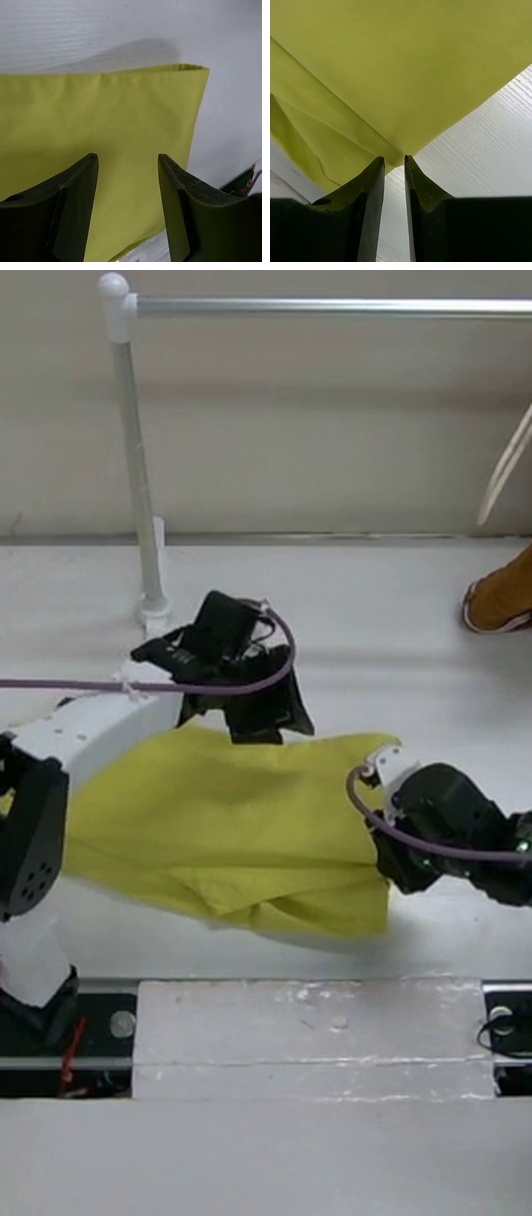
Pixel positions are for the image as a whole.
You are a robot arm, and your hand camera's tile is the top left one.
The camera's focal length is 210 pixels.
If I'm looking through this camera, how far away is the cloth at 69,120?
A) 0.36 m
B) 1.26 m
C) 0.19 m
D) 0.68 m
C

Compute the norm of the vector from the cloth at 69,120 to the surface at 212,35.
A) 0.21 m
B) 0.45 m
C) 1.97 m
D) 0.94 m
A

Is the surface at 139,32 further away from the camera than the surface at 233,32?
A) Yes
B) No
B

Could you estimate how far the surface at 212,35 is from the camera?
A) 0.27 m
B) 0.19 m
C) 0.13 m
A

Estimate the camera's range to the surface at 236,91.
A) 0.64 m
B) 1.16 m
C) 0.36 m
D) 2.08 m
C

Depth check: which is nearer the camera, the surface at 167,214 or the surface at 257,65?
A) the surface at 257,65
B) the surface at 167,214
B

Quick one: depth of the surface at 218,67?
A) 0.49 m
B) 0.31 m
B

In the actual world, the surface at 236,91 is how far from the surface at 233,32?
A) 0.28 m
B) 0.10 m
C) 0.17 m
B

